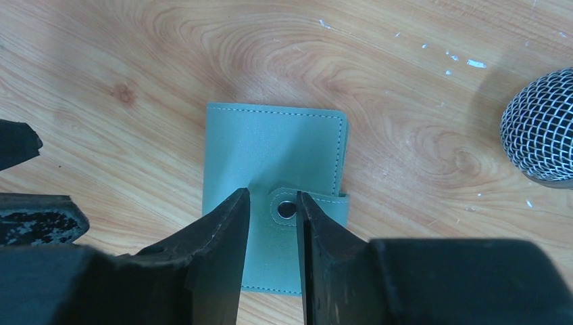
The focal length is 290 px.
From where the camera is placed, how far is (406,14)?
0.475 feet

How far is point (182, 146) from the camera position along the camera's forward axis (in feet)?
0.58

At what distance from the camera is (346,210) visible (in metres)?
0.16

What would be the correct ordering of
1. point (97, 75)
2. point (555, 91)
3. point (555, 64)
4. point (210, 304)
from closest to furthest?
point (210, 304) < point (555, 91) < point (555, 64) < point (97, 75)

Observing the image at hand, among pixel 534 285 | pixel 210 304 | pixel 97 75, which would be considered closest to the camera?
pixel 534 285

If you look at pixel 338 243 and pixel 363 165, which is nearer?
pixel 338 243

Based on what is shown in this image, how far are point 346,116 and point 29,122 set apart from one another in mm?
207

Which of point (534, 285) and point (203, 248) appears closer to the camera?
point (534, 285)

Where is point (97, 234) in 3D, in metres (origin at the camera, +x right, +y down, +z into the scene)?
(-0.129, 0.051, 0.200)

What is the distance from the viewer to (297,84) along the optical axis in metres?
0.16

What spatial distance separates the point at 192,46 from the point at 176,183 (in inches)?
3.27

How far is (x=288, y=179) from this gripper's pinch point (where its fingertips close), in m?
0.01

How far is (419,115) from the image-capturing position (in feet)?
0.50

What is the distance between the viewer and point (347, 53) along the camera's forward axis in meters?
0.15

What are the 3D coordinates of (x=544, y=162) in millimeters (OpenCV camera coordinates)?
(102, 1, 112)

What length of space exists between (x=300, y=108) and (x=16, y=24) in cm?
18.8

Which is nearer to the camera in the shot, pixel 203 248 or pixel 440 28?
pixel 203 248

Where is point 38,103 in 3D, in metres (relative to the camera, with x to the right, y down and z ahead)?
(-0.161, -0.037, 0.188)

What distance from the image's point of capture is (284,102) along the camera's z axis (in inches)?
6.40

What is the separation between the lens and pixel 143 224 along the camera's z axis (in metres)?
0.19

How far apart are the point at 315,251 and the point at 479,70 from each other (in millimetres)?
132

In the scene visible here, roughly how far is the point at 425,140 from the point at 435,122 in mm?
11

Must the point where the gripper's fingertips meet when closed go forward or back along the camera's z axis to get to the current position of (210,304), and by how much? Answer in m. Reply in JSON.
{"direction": "back", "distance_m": 0.075}

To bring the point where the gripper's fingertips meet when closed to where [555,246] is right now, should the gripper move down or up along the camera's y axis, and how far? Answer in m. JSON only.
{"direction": "down", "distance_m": 0.027}

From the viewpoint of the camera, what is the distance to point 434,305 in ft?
0.10

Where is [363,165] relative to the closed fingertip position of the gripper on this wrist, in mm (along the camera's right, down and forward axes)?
(51, -15, 13)
